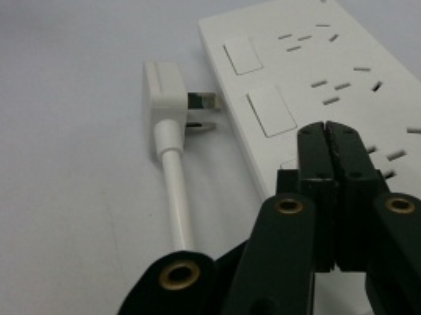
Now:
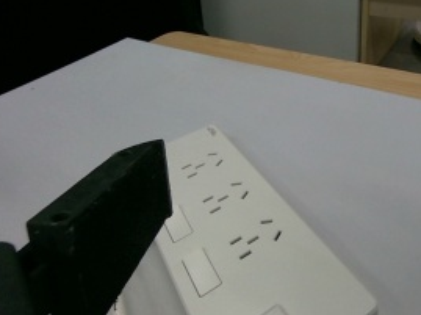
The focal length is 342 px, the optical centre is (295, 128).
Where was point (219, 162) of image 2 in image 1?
[334, 37]
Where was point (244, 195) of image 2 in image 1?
[376, 86]
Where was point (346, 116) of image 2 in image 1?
out of view
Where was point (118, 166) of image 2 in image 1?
on the gripper
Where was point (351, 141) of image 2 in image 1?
out of view
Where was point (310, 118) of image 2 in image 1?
out of view
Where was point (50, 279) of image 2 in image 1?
on the gripper
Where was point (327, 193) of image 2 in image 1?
out of view
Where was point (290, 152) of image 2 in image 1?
out of view
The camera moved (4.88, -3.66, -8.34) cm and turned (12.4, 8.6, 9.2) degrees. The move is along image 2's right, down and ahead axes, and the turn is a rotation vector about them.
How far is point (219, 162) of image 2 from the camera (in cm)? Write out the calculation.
Same point in image 1: (334, 37)
Lens distortion: small
With the camera's turn undone = (334, 37) rotated by (-12.4, -8.6, -9.2) degrees = (273, 112)
Shift in x = 273 − 219 = 54 px
Pixels from centre = 273 − 295 = -22 px
Depth = (focal length × move right − pixels from centre × move ahead) / shift = (342 × 4.88 − (-22) × (-8.34)) / 54 = (1668.96 − 183.48) / 54 = 1485.48 / 54 = 27.5 cm
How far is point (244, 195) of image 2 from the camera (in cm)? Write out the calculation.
Same point in image 1: (376, 86)
Lens distortion: small
With the camera's turn undone = (376, 86) rotated by (-12.4, -8.6, -9.2) degrees = (321, 152)
Shift in x = 321 − 244 = 77 px
Pixels from centre = 321 − 295 = 26 px
Depth = (focal length × move right − pixels from centre × move ahead) / shift = (342 × 4.88 − 26 × (-8.34)) / 77 = (1668.96 − (-216.84)) / 77 = 1885.8 / 77 = 24.5 cm
